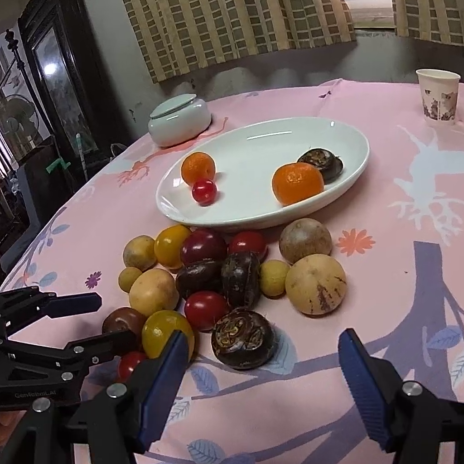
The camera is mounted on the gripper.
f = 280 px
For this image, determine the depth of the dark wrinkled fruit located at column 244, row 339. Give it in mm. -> Approximately 167 millimetres
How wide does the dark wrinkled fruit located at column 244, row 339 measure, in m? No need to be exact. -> Approximately 0.04 metres
